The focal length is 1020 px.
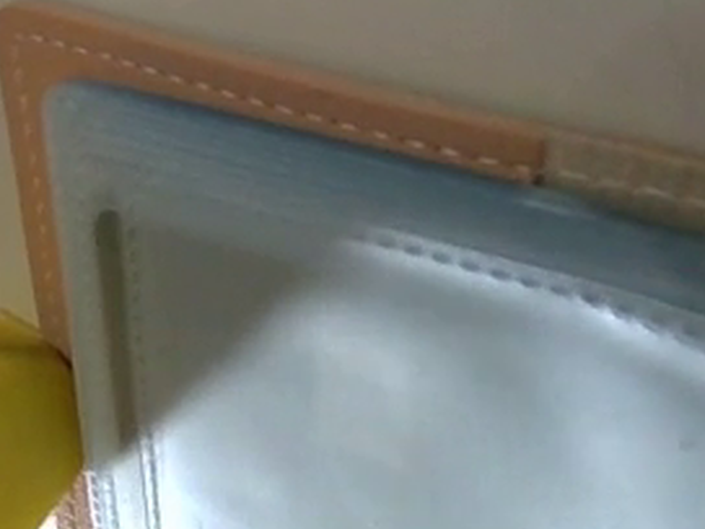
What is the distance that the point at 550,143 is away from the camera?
0.252ft

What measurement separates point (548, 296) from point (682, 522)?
1.9 cm

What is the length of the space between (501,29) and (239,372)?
1.41 inches

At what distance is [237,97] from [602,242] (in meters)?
0.036

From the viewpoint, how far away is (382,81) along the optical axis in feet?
0.274

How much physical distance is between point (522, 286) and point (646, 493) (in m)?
0.017

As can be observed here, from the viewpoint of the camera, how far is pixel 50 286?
113mm

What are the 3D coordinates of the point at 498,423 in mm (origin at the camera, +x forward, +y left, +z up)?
(77, -11, -12)

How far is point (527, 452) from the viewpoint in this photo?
76 millimetres

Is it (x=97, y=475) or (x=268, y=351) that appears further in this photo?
(x=97, y=475)

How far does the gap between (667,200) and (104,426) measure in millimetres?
61

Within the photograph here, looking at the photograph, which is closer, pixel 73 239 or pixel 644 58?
pixel 644 58

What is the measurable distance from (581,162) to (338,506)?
0.119 ft

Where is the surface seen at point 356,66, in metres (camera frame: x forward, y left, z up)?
(0.084, 0.000, 0.016)

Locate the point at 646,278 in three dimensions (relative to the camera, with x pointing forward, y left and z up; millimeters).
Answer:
(68, -19, -1)

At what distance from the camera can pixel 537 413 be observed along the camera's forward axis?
7.5 cm

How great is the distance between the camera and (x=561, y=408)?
7.3 centimetres

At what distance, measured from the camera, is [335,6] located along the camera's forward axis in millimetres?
83

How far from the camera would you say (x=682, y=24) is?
7.0 centimetres

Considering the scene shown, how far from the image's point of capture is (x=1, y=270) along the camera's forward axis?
12.3cm
